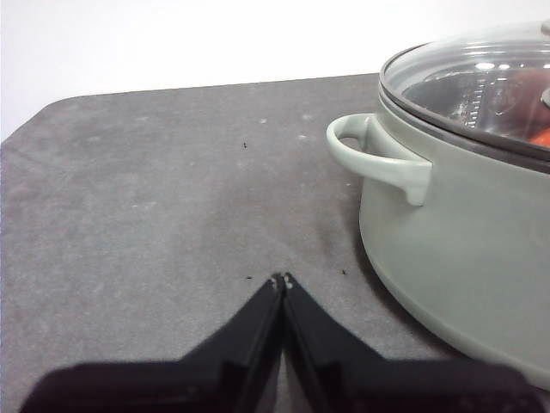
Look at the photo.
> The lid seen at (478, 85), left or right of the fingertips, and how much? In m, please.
About 0.159 metres to the right.
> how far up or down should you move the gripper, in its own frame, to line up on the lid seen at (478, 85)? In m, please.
Move the gripper 0.053 metres up.
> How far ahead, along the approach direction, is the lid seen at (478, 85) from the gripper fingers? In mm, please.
217 millimetres more.
